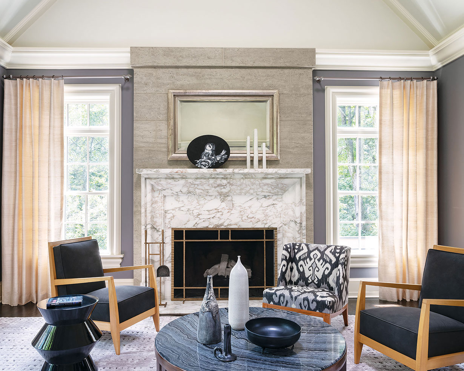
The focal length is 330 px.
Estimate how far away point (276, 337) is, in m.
1.72
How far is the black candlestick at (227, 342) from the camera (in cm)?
152.4
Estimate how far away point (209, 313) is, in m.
1.67
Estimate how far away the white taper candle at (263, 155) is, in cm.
352.9
